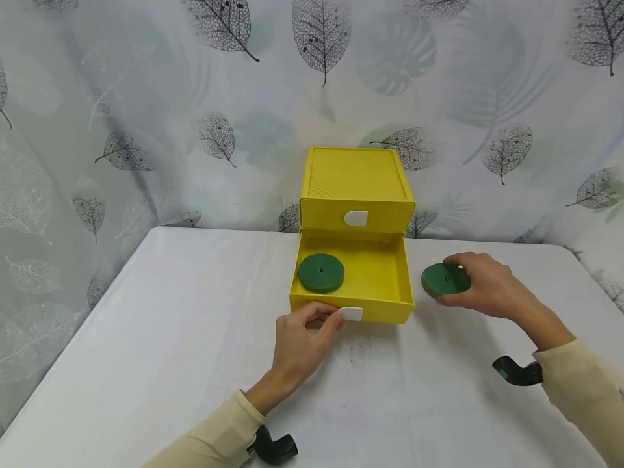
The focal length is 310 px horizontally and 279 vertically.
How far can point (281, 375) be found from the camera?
0.388 meters

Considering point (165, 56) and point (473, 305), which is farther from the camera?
point (165, 56)

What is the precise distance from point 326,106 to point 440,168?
28.9 cm

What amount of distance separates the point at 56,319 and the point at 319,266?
1.463 ft

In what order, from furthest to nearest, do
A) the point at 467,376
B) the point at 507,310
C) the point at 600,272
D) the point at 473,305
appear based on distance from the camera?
1. the point at 600,272
2. the point at 467,376
3. the point at 473,305
4. the point at 507,310

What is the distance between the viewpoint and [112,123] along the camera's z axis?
58.4 centimetres

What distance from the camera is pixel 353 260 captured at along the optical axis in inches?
22.75

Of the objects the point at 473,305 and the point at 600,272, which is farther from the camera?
the point at 600,272

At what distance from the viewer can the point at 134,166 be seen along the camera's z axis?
2.135ft

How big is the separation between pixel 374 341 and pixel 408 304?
12.5 centimetres

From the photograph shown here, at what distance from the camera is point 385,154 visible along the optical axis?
0.618 m

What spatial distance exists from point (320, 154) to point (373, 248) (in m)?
0.231

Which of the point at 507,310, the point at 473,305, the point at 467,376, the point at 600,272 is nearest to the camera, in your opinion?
the point at 507,310

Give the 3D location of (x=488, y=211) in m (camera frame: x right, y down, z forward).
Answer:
(0.408, -0.058, 0.710)

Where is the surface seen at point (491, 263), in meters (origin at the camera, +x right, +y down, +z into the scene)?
(0.262, 0.049, 0.449)

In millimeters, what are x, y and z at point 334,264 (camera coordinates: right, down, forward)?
(39, 61, 546)

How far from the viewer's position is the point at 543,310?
1.235ft

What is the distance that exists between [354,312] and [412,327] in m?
0.174

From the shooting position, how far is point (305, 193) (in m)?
0.507

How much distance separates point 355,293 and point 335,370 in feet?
0.456

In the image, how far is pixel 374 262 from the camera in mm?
575

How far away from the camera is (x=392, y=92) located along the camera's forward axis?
0.557 m

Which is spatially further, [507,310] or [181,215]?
[181,215]
